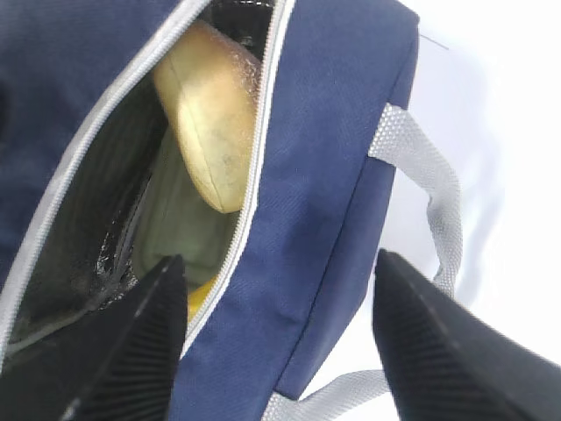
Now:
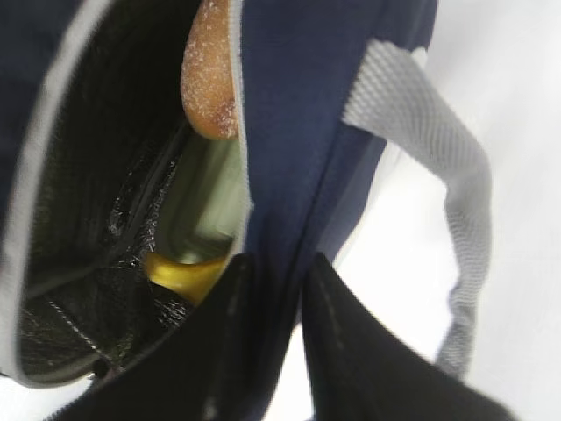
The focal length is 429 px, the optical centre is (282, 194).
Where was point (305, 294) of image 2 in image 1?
on the gripper
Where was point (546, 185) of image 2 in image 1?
out of view
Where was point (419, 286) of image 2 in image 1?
out of view
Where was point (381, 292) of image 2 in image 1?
out of view
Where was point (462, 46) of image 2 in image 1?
out of view
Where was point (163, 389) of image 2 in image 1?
on the gripper
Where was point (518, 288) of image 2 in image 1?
out of view
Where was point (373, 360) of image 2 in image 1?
on the gripper
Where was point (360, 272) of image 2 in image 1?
out of view
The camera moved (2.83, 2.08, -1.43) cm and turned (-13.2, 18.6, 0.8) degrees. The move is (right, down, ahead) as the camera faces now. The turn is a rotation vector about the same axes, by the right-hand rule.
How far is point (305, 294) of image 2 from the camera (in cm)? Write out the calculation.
Same point in image 1: it moves with the camera, so can't triangulate
Depth ~ 10.7 cm
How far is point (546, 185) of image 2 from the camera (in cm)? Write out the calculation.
Same point in image 1: out of view, so can't triangulate
Depth ~ 30.2 cm
